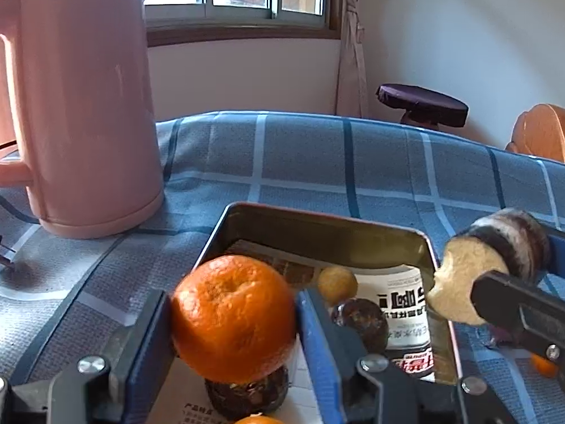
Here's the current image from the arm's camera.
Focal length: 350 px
distance from camera to the pink kettle at (71, 30)? Answer: 21.3 centimeters
To grasp the large orange at (232, 309), what opening width is needed? Answer: 4.1 centimeters
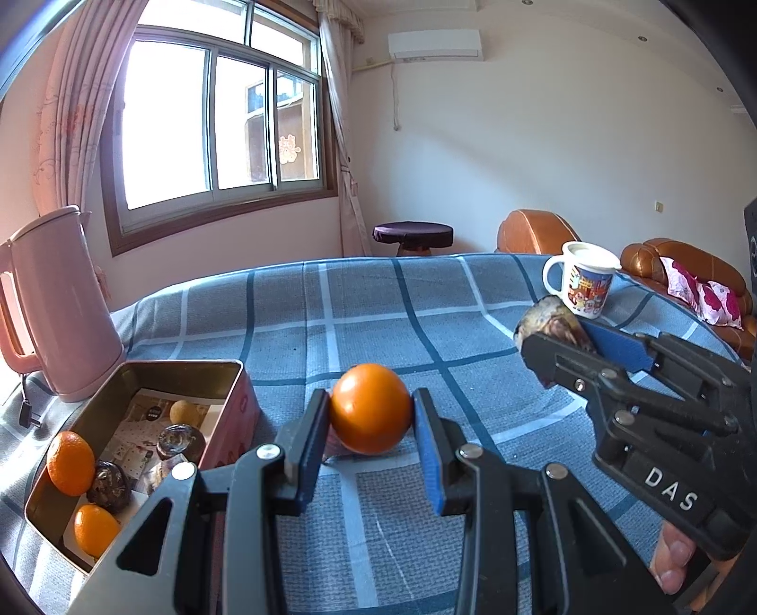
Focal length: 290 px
distance from camera to the orange fruit at (372, 404)? Answer: 10.4 centimeters
To grasp the orange fruit at (372, 404), what opening width is needed? Answer: 3.3 centimeters
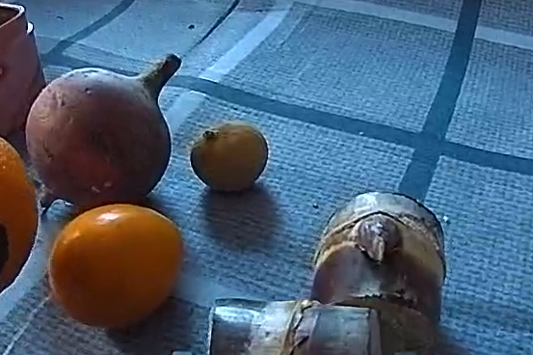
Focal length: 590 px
distance from camera to the small yellow fruit at (231, 150)? Answer: 20.3 centimeters
To grasp the small yellow fruit at (231, 150), what opening width is needed? Answer: 2.7 centimeters
